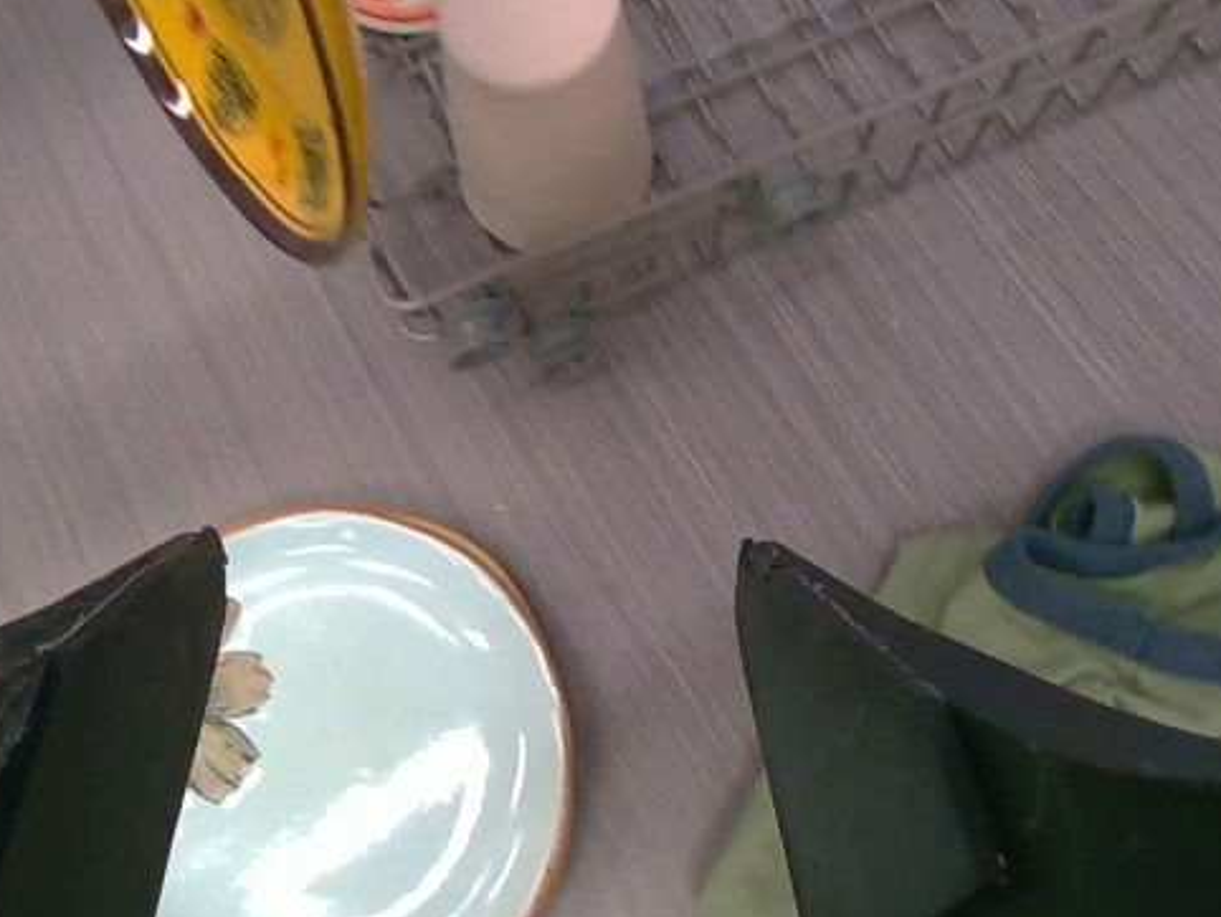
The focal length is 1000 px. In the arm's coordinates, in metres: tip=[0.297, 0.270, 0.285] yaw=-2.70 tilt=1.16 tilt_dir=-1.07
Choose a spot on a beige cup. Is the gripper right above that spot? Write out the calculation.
Beige cup: pixel (543, 82)
Going straight down, the gripper lands at: (558, 662)
Gap right in the image ≈ 0.002 m
Gap up in the image ≈ 0.176 m
Image right, in the arm's axes = (cos(yaw), sin(yaw)) = (cos(-2.70), sin(-2.70)) = (-0.904, -0.427)
Image up, in the arm's axes = (-sin(yaw), cos(yaw)) = (0.427, -0.904)
Move = gap right · image right + gap up · image up = 0.002 · (-0.904, -0.427) + 0.176 · (0.427, -0.904) = (0.073, -0.160) m
Goal = tip + move = (0.297, 0.270) + (0.073, -0.160) = (0.370, 0.110) m
Length of the move = √(0.073² + (-0.160)²) = 0.176 m
Lined up (within 0.02 m)? 0.176 ≥ 0.02, so no
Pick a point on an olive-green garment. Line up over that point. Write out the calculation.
Olive-green garment: pixel (1143, 583)
Going straight down, the gripper lands at: (558, 662)
Gap right in the image ≈ 0.211 m
Gap up in the image ≈ 0.027 m
Image right, in the arm's axes = (cos(yaw), sin(yaw)) = (cos(-2.70), sin(-2.70)) = (-0.904, -0.427)
Image up, in the arm's axes = (-sin(yaw), cos(yaw)) = (0.427, -0.904)
Move = gap right · image right + gap up · image up = 0.211 · (-0.904, -0.427) + 0.027 · (0.427, -0.904) = (-0.179, -0.115) m
Goal = tip + move = (0.297, 0.270) + (-0.179, -0.115) = (0.118, 0.155) m
Length of the move = √((-0.179)² + (-0.115)²) = 0.213 m
Lined up to begin with (within 0.02 m)? 0.213 ≥ 0.02, so no
